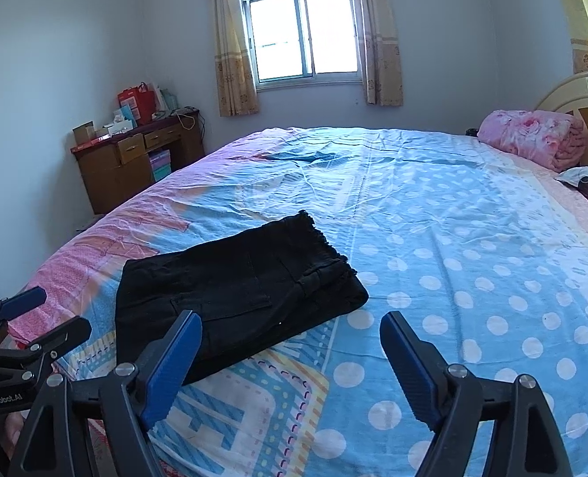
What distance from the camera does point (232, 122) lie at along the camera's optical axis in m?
2.41

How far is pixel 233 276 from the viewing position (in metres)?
0.34

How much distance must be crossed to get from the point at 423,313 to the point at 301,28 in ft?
8.31

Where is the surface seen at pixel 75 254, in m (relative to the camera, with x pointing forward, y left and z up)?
(0.455, 0.478, -0.034)

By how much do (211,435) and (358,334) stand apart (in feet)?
0.62

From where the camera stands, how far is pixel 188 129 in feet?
7.52

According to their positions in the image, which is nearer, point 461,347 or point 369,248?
point 461,347

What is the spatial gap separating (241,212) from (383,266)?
326mm

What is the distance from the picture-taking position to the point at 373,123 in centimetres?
211.7

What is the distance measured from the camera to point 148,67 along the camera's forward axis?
2.21 meters

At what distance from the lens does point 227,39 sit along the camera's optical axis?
1.90 metres

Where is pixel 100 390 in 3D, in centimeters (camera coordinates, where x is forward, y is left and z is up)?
(6.0, 6.1, -4.9)

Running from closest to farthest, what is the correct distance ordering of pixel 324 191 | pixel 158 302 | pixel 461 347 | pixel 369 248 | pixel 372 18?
1. pixel 461 347
2. pixel 158 302
3. pixel 369 248
4. pixel 324 191
5. pixel 372 18

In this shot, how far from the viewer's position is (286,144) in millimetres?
1114

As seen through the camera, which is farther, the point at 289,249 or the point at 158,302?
the point at 289,249

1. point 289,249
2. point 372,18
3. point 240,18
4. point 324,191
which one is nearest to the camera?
point 289,249

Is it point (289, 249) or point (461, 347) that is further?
point (289, 249)

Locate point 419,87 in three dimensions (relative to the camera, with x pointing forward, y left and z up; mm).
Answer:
(1832, -1051, 1259)

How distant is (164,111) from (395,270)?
2603mm

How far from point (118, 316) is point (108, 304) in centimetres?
8.9

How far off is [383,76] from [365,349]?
2.15m

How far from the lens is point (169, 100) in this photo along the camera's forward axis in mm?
2319

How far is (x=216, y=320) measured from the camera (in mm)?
274
